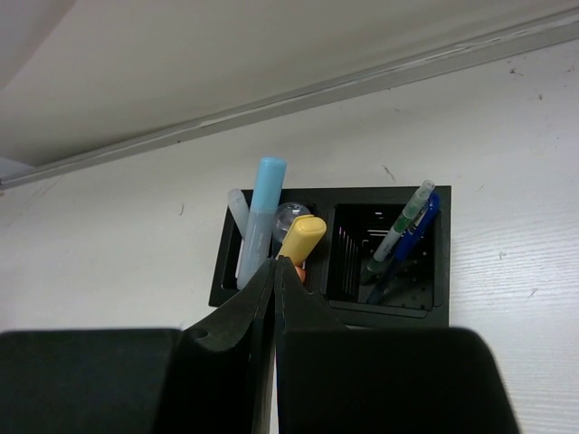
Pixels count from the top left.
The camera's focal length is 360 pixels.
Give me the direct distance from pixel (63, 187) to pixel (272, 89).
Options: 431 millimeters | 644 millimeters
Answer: 431 millimeters
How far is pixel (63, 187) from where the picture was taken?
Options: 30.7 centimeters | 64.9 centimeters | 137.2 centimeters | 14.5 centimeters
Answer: 64.9 centimeters
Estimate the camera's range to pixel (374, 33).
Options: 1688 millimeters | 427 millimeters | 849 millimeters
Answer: 427 millimeters
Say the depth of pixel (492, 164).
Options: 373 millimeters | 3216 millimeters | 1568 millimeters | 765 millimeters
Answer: 373 millimeters
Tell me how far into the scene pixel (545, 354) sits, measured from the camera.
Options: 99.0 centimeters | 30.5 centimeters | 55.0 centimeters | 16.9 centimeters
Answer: 30.5 centimeters
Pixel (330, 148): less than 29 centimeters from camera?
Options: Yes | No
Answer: No
